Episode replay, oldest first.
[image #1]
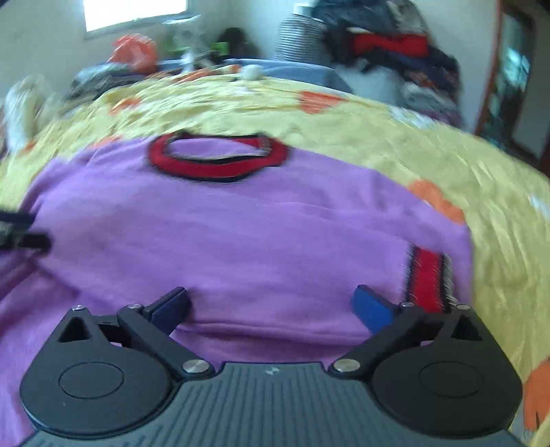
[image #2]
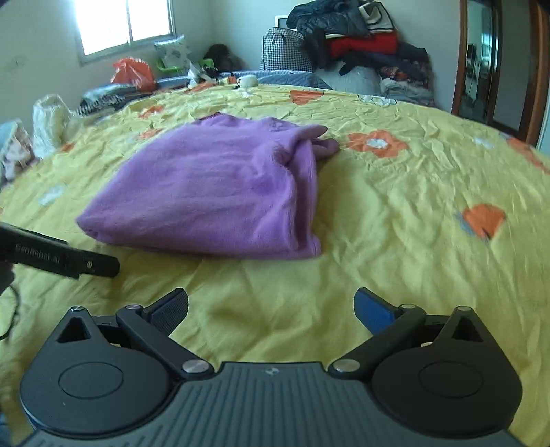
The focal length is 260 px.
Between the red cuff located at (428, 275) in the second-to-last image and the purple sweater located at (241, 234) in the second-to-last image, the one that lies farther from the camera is the purple sweater.
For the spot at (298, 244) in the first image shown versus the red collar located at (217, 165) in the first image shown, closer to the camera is the spot at (298, 244) in the first image shown.
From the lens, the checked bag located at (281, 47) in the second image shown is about 60.7 inches away.
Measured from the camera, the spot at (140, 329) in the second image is 2.8 inches away.
